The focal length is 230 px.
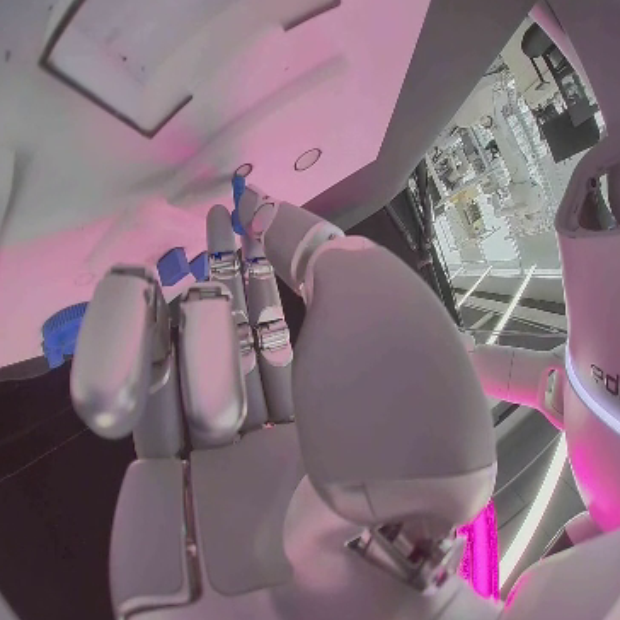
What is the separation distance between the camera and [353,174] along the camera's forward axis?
24.4 centimetres

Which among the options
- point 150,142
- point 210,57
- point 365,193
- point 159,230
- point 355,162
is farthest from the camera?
point 365,193

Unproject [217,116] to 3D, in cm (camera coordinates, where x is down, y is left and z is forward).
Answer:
(-6.4, 3.9, 7.7)

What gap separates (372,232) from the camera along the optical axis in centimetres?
65.4

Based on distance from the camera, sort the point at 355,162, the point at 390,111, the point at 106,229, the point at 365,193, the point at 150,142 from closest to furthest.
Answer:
1. the point at 150,142
2. the point at 106,229
3. the point at 390,111
4. the point at 355,162
5. the point at 365,193

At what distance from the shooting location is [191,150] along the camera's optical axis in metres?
0.087

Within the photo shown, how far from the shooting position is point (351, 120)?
0.136 m

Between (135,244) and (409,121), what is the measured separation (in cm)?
25.3

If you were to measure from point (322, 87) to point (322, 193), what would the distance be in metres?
0.158

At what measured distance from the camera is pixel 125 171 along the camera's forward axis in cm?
7.1

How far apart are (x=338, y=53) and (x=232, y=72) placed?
5.1 cm

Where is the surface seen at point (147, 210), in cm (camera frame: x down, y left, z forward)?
(-4.2, 8.9, 10.2)

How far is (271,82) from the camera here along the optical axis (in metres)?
0.075

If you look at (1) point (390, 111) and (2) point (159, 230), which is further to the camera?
(1) point (390, 111)

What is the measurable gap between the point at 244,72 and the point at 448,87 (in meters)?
0.204

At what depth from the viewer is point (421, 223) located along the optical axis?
637mm

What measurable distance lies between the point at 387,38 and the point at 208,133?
97 mm

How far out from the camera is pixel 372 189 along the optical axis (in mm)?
368

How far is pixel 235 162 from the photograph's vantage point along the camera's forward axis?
0.112 metres

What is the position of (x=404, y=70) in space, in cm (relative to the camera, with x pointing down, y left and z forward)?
(-12.4, -6.3, 10.9)

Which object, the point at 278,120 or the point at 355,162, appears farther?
the point at 355,162

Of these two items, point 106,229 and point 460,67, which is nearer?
point 106,229

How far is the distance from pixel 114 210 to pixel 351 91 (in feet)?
0.457
